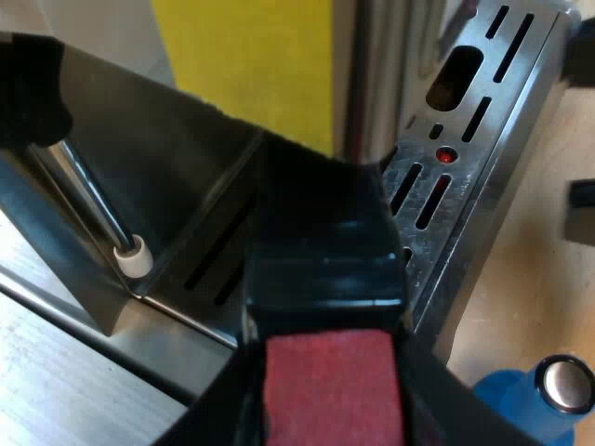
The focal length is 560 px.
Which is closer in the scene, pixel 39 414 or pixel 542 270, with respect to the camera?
pixel 39 414

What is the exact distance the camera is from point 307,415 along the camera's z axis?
7.9 cm

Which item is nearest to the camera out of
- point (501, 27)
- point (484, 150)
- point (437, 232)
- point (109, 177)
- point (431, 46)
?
point (431, 46)

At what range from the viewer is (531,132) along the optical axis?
312 mm

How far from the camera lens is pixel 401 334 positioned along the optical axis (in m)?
0.098

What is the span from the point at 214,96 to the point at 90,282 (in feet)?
0.571

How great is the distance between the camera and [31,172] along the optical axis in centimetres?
17.6

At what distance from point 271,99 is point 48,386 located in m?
0.214

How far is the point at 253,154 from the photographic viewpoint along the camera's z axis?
29.9cm

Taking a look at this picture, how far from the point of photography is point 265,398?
8.2 centimetres

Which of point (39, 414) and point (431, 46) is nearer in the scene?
point (431, 46)

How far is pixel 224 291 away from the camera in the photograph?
0.839 ft

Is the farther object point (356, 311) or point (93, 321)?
point (93, 321)

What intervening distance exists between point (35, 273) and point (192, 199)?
0.264 ft

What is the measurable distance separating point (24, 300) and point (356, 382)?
9.04 inches

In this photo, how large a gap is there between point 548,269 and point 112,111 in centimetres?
25.0

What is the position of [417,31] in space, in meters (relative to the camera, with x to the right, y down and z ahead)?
(0.013, -0.023, 0.065)

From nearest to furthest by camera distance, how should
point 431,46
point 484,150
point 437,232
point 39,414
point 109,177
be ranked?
point 431,46 → point 109,177 → point 39,414 → point 437,232 → point 484,150

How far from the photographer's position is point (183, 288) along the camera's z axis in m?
0.257

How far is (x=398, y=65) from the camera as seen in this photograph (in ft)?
0.214

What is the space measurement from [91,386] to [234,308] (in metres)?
0.067

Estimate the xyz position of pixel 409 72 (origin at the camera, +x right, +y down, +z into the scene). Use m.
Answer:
(0.012, -0.020, 0.067)

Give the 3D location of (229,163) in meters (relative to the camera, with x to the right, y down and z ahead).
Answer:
(-0.039, -0.038, 0.289)
